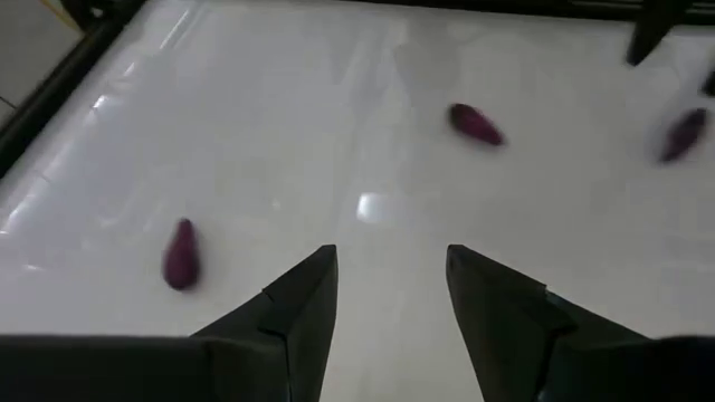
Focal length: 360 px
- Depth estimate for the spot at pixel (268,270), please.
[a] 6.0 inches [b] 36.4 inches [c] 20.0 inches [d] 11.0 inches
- d
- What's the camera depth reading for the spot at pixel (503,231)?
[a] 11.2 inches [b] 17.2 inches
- a
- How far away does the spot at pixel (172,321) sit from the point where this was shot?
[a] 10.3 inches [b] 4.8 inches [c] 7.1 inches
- a
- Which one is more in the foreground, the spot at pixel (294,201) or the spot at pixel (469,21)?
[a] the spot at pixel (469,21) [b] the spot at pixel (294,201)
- b
